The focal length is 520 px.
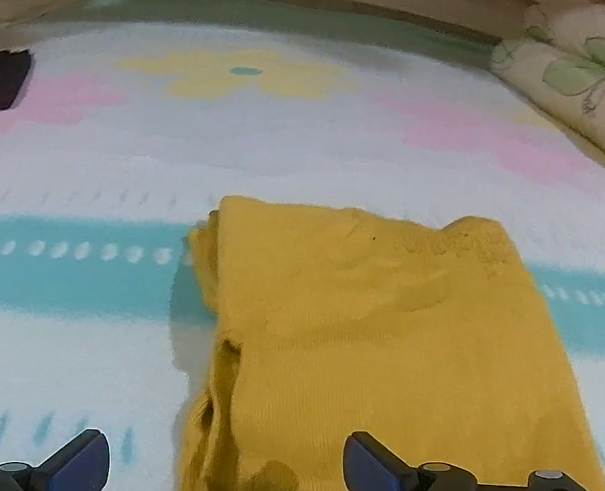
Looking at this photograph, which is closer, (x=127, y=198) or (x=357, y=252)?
(x=357, y=252)

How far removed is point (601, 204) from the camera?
1.770 feet

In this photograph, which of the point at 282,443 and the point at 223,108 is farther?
the point at 223,108

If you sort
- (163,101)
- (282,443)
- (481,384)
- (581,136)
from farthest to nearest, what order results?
(581,136) → (163,101) → (481,384) → (282,443)

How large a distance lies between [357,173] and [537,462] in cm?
31.3

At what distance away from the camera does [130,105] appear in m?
0.537

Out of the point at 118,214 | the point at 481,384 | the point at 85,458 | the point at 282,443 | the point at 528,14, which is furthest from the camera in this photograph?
the point at 528,14

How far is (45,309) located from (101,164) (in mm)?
187

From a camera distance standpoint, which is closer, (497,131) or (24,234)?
(24,234)

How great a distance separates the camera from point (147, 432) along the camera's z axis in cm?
20.3

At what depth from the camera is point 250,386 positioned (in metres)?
0.200

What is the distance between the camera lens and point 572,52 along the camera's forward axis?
80.9 centimetres

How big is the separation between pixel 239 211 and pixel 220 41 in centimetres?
62.5

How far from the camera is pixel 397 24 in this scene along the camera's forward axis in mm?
1183

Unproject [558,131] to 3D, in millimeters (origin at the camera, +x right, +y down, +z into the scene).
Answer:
(420, -198, 758)

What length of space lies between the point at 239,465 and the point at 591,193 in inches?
22.23

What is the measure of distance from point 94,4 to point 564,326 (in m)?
1.151

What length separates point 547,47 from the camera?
850 mm

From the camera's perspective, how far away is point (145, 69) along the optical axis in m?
0.654

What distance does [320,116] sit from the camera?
1.910ft

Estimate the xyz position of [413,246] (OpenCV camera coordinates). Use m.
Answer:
(0.069, -0.001, 0.317)

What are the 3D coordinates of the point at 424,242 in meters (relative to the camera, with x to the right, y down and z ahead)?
(0.078, -0.003, 0.324)

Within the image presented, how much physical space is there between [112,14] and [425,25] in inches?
29.66
